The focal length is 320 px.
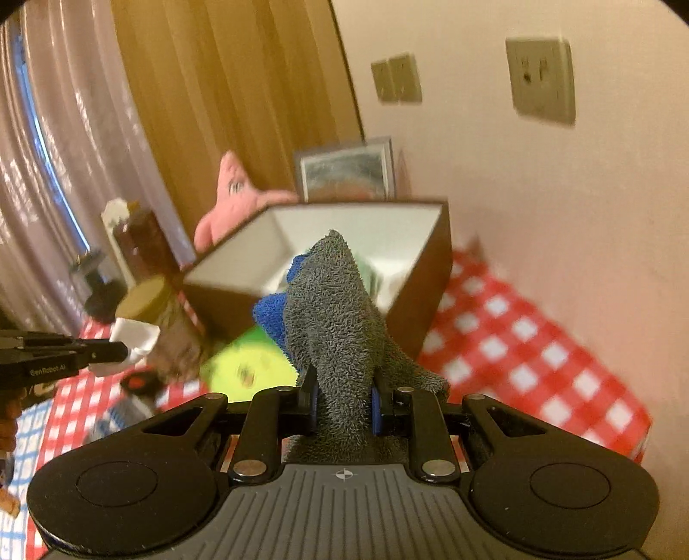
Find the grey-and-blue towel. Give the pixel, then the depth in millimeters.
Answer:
[339, 328], 125 millimeters

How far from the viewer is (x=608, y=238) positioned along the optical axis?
0.764ft

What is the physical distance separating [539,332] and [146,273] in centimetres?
71.6

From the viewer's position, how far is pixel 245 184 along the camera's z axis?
2.176ft

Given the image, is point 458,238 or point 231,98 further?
point 231,98

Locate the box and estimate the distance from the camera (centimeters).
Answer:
(430, 276), 37.1 centimeters

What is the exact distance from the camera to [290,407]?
91mm

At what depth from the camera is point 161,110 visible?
553mm

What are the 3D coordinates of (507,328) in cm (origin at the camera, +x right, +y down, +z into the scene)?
(20.4, 3.8, 36.5)

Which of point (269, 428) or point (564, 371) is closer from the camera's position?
point (269, 428)

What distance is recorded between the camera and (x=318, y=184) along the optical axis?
2.157 ft

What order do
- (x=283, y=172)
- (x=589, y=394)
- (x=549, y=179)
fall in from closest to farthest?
(x=589, y=394) → (x=549, y=179) → (x=283, y=172)

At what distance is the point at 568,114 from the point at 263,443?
349 millimetres

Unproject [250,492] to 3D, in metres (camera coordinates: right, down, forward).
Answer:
(-0.017, 0.035, 0.049)

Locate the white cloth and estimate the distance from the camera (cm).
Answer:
[133, 340], 24.8 cm

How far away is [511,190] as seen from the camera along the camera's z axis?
35.4cm

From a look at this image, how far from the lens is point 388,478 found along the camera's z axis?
0.06m

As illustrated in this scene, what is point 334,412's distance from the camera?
0.342 ft

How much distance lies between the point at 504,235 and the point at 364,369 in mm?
380

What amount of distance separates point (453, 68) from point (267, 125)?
1.528ft
